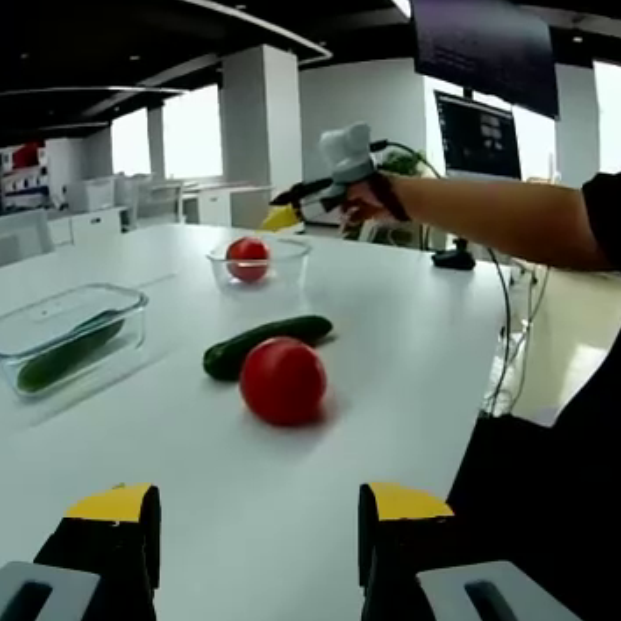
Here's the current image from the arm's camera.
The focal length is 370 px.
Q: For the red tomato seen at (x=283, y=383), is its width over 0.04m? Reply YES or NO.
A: YES
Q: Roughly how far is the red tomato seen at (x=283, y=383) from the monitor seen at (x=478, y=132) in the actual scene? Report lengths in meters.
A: 0.969m
